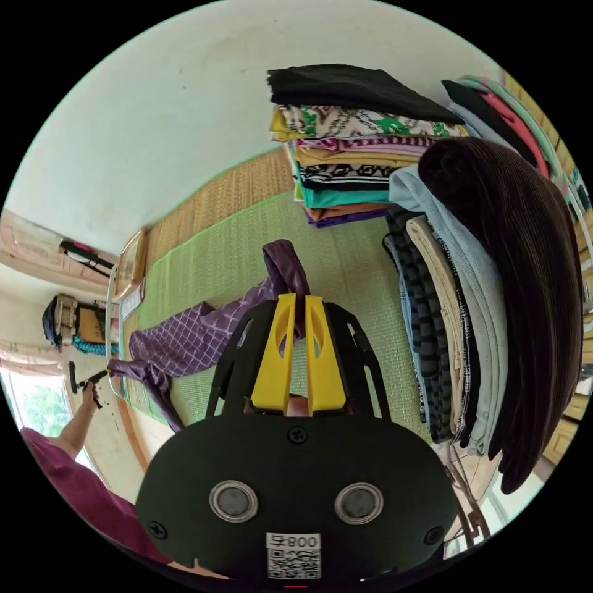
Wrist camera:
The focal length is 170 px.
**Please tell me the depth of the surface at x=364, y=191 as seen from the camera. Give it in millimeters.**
313mm

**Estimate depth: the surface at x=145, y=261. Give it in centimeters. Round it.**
72cm

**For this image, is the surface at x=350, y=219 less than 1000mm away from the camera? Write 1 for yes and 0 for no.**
1

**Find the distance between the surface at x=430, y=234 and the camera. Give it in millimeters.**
186mm

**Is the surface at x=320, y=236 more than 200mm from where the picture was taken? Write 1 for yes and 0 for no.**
1

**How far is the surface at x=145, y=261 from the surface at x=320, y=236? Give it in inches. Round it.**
37in

